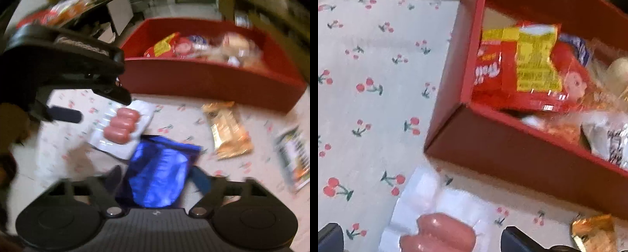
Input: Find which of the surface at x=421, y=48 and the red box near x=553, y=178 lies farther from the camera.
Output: surface at x=421, y=48
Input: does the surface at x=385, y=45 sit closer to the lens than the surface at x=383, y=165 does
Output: no
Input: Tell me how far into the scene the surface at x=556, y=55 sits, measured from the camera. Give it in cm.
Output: 24.8
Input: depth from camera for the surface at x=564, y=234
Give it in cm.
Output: 23.5
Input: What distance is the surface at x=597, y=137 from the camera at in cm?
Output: 27.8
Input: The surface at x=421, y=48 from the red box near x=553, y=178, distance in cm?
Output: 14.1
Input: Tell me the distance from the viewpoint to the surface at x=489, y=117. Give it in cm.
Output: 16.2
